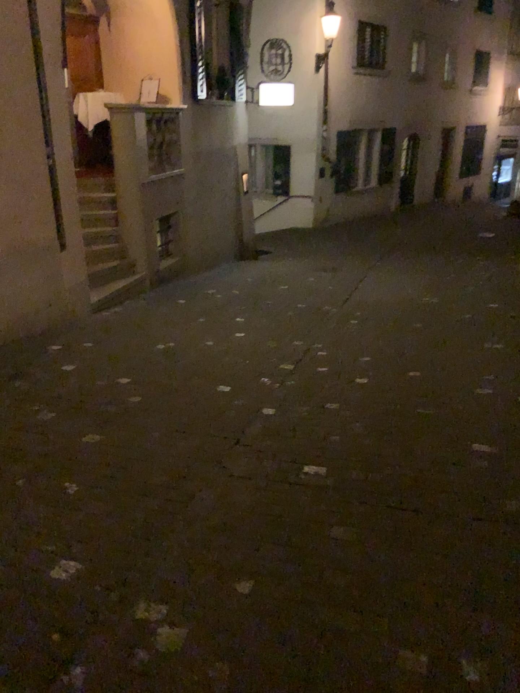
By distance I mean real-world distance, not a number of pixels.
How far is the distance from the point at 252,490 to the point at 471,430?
152 cm

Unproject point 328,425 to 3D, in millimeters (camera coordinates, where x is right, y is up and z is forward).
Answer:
(430, -538, 3609)

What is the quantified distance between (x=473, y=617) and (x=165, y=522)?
126 cm

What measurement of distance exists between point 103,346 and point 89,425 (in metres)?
1.63

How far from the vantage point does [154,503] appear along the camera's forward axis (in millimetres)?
2645

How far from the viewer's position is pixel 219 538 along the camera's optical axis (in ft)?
7.84

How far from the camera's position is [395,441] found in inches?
133

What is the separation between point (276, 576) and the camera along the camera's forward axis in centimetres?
214

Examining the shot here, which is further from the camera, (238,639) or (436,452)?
(436,452)

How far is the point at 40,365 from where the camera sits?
4.41 metres

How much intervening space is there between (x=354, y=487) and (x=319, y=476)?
20 cm

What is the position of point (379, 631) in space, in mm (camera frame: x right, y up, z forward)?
(388, -942, 1863)

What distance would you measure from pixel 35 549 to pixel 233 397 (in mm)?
1941

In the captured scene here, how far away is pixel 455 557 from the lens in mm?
2271

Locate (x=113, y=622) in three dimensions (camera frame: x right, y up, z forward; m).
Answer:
(-0.48, -0.93, 1.90)

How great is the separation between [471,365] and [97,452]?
122 inches

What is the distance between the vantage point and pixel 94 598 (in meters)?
2.02

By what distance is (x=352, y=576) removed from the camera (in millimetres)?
2143

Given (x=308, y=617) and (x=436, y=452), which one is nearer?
(x=308, y=617)

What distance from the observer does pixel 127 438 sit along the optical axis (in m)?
3.29
